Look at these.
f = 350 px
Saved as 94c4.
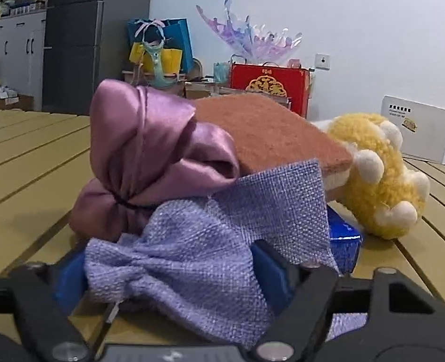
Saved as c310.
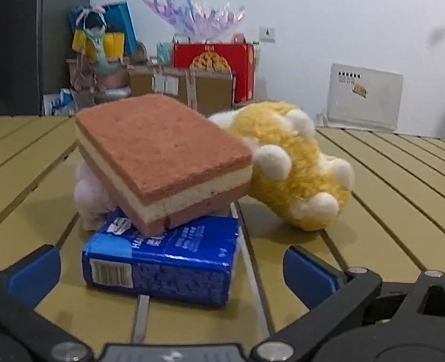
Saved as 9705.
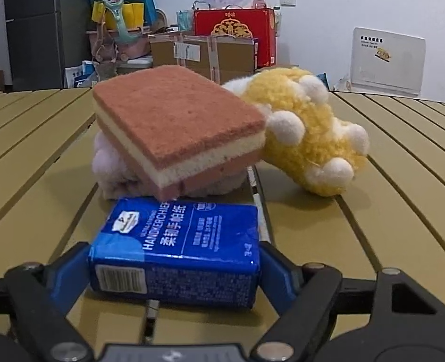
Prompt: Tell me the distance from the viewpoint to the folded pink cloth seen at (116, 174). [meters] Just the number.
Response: 0.215

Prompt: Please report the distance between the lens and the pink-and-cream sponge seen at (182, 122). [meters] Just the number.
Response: 0.182

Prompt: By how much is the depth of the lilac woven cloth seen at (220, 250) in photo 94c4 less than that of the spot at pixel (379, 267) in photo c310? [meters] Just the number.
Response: 0.077

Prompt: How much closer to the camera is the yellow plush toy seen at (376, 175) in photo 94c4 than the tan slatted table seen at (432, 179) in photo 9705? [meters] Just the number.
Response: 0.073

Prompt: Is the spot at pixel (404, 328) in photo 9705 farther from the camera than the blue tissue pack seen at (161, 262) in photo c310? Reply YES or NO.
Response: NO.

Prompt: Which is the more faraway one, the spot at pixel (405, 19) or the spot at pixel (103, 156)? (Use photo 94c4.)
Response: spot at pixel (405, 19)

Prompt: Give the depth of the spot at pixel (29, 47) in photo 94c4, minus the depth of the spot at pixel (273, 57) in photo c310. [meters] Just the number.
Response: 0.538

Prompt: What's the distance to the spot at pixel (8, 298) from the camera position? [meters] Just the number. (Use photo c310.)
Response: 0.068

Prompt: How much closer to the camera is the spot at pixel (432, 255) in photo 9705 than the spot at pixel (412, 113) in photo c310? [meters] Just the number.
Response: 1.638

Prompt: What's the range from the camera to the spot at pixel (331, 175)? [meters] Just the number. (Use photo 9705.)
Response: 0.220

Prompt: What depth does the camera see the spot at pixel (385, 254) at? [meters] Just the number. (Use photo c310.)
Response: 0.222

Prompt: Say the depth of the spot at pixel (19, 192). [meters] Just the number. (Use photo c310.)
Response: 0.266

